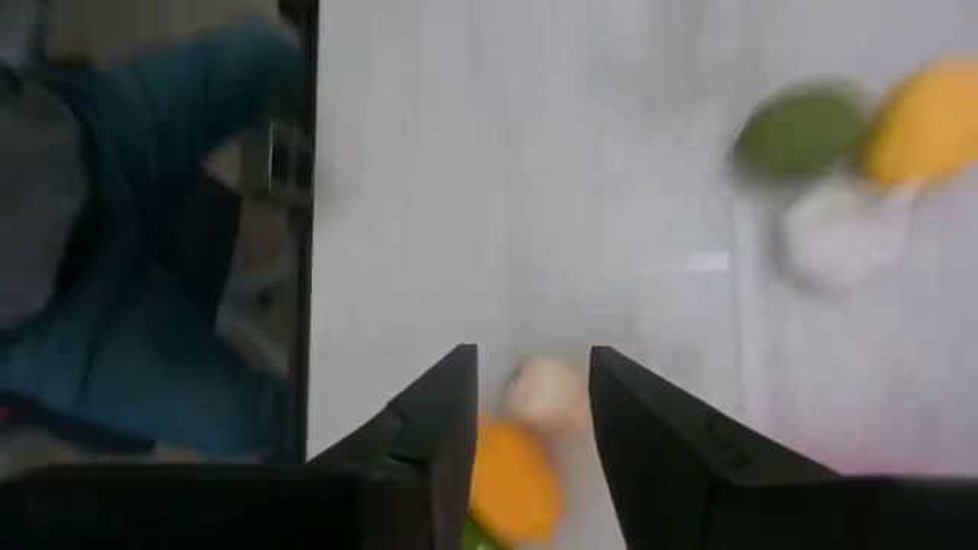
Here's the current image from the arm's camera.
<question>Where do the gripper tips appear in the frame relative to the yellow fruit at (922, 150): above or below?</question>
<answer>below</answer>
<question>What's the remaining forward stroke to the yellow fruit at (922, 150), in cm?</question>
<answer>14.9cm</answer>
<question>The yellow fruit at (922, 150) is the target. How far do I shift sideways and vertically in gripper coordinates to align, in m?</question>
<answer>0.199m right, 0.030m up</answer>
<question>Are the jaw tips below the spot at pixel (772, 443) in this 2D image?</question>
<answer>no</answer>
